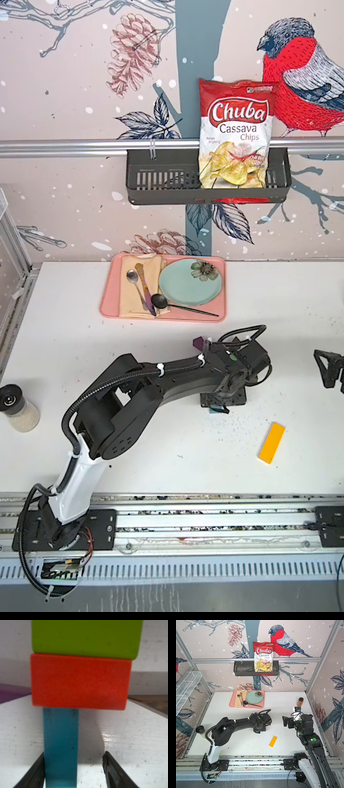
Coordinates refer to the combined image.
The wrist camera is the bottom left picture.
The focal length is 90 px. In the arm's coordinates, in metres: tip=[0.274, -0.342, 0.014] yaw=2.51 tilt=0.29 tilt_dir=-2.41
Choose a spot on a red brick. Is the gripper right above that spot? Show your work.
Red brick: pixel (79, 682)
Going straight down, the gripper lands at: (75, 755)
Offset right in the picture ≈ 0.001 m
Offset up in the picture ≈ 0.068 m
Picture right, in the arm's axes = (cos(yaw), sin(yaw)) = (cos(2.51), sin(2.51)) = (-0.807, 0.590)
Picture up, in the arm's axes = (-sin(yaw), cos(yaw)) = (-0.590, -0.807)
Move = offset right × picture right + offset up × picture up = 0.001 × (-0.807, 0.590) + 0.068 × (-0.590, -0.807) = (-0.041, -0.054) m
New position = tip + move = (0.274, -0.342) + (-0.041, -0.054) = (0.233, -0.396) m
Length of the move = √((-0.041)² + (-0.054)²) = 0.068 m
Lined up (within 0.02 m)? 0.068 ≥ 0.02, so no
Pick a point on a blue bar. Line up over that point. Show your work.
Blue bar: pixel (60, 739)
Going straight down, the gripper lands at: (75, 755)
Offset right in the picture ≈ -0.013 m
Offset up in the picture ≈ 0.025 m
Picture right, in the arm's axes = (cos(yaw), sin(yaw)) = (cos(2.51), sin(2.51)) = (-0.807, 0.590)
Picture up, in the arm's axes = (-sin(yaw), cos(yaw)) = (-0.590, -0.807)
Move = offset right × picture right + offset up × picture up = -0.013 × (-0.807, 0.590) + 0.025 × (-0.590, -0.807) = (-0.004, -0.028) m
New position = tip + move = (0.274, -0.342) + (-0.004, -0.028) = (0.270, -0.370) m
Length of the move = √((-0.004)² + (-0.028)²) = 0.028 m
Lined up already (within 0.02 m)? 0.028 ≥ 0.02, so no
